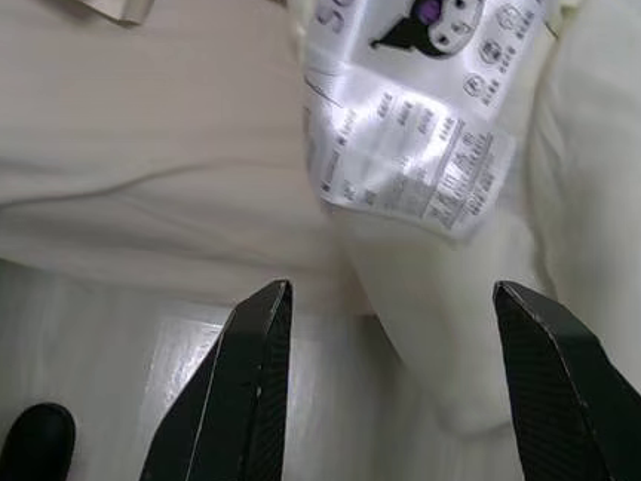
Input: Which one is farther, camera-wise: the surface at 43,438 or the surface at 589,413?
Output: the surface at 43,438
Input: For the surface at 342,370 and the surface at 193,437, how much farther from the camera is the first? Give it in millimeters. A rough figure will do.
Output: 631 millimetres
Input: For this image, determine the depth of the surface at 255,398. Give it in millimeters. A rough figure will do.
Output: 78 millimetres
Input: Can you tell if the surface at 432,218 is closer to the camera than the surface at 143,316? True or false?
Output: true
Input: What distance separates the surface at 255,398 from the surface at 143,316? Give it in millimeters. A rough figure will do.
Output: 658 millimetres
